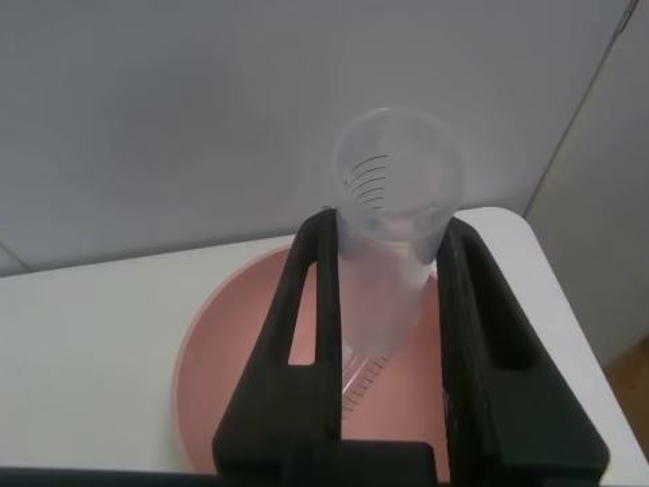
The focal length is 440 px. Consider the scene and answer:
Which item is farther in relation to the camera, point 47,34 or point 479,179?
point 479,179

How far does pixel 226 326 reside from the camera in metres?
0.239

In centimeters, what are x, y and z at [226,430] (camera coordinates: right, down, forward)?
(-1.5, 3.0, 7.0)

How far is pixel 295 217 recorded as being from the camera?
333 millimetres

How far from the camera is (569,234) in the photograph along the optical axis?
1.351 feet

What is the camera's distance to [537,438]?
6.5 cm

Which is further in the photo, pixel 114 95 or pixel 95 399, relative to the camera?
pixel 95 399

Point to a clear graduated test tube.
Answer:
[392, 176]

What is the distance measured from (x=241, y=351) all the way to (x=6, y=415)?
159mm

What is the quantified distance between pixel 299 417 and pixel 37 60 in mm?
225

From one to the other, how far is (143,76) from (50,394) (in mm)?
206

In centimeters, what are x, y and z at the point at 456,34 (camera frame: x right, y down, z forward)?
(7.0, -11.1, 22.9)

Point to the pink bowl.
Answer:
(238, 365)

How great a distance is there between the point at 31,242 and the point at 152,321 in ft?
0.336

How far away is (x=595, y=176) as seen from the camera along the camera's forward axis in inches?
13.53

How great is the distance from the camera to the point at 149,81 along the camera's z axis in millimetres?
230

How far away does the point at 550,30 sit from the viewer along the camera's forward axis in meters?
0.234

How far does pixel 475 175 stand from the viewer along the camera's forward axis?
322 mm
